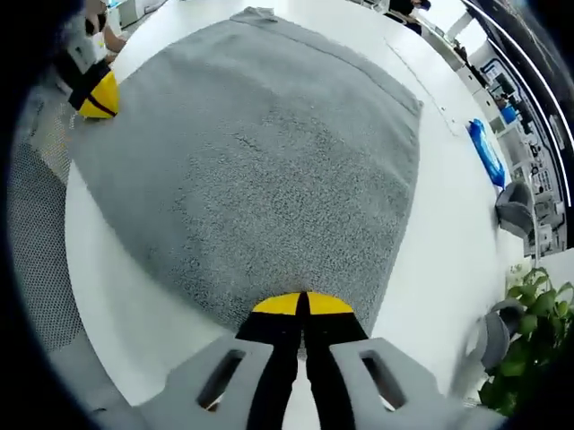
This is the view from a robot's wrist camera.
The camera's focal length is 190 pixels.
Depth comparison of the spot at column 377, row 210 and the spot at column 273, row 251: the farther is the spot at column 377, row 210.
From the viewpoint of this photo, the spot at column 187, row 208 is 0.11 meters away.
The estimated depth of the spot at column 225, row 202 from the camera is 0.12 meters.
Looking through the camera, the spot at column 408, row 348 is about 0.13 meters away.
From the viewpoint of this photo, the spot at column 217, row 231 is 0.11 meters away.
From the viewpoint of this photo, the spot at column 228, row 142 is 0.13 meters away.
